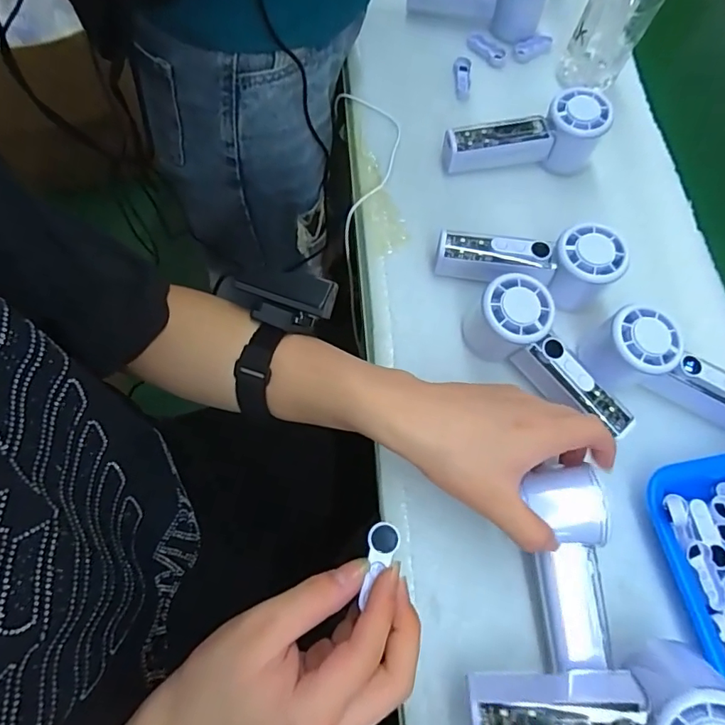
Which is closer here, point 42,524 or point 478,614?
point 42,524

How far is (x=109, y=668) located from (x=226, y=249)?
464mm

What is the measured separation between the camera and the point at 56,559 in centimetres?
25.8

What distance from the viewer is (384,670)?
10.41 inches

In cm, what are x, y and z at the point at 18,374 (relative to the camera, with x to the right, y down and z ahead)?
(-17.8, 0.6, 25.8)

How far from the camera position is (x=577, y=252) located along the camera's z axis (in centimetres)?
41.0

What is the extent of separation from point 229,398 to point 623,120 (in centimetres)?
52.7

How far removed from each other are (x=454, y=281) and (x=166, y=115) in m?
0.327

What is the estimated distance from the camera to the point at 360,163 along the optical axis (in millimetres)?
504

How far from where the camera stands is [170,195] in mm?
586

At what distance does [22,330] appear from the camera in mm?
263

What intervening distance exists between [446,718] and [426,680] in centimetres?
2.5

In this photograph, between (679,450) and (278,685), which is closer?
(278,685)

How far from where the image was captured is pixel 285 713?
240 mm

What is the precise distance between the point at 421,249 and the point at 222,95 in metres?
0.224

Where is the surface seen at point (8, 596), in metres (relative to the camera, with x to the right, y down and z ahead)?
(-0.163, 0.108, 0.230)

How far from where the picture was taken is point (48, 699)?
0.819ft

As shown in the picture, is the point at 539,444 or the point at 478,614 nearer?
the point at 539,444

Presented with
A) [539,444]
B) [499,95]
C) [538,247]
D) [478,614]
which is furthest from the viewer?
[499,95]

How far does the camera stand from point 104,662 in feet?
0.995

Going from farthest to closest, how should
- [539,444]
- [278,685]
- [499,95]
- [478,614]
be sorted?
[499,95], [478,614], [539,444], [278,685]

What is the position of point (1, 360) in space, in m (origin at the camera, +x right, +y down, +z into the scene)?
(-0.180, -0.001, 0.248)

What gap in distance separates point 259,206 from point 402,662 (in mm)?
465
